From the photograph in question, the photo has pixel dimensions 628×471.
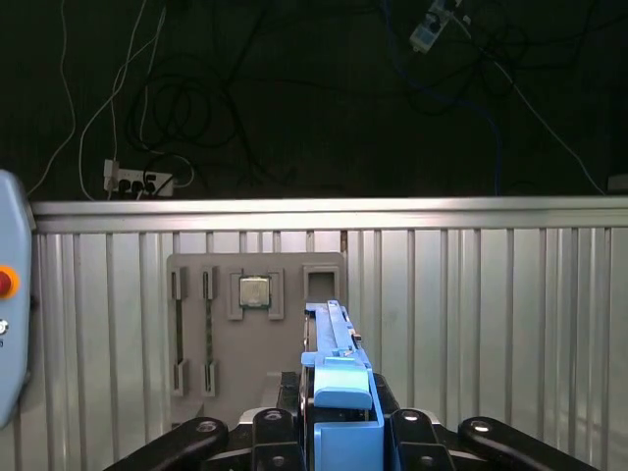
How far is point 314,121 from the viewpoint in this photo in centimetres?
128.8

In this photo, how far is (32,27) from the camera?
4.198 feet

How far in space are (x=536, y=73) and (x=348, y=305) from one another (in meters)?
1.264

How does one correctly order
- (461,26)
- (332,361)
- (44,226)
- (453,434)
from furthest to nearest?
(461,26)
(44,226)
(332,361)
(453,434)

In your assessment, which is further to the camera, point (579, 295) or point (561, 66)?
point (561, 66)

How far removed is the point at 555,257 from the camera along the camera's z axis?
0.466 metres

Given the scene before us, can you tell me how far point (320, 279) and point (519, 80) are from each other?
1.232 meters

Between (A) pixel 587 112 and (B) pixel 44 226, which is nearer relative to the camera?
(B) pixel 44 226

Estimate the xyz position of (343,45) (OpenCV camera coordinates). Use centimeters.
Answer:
(9.9, -64.7, 127.9)

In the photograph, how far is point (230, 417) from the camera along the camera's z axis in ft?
1.507

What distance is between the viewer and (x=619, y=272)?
468mm

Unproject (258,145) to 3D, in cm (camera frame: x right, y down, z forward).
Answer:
(-18.4, -31.6, 128.8)

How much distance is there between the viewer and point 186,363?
1.472 ft

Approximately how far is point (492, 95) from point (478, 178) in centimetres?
27.9

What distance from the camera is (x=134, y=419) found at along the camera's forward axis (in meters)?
0.468

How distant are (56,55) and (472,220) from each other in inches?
57.40

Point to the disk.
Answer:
(336,368)

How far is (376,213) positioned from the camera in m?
0.462
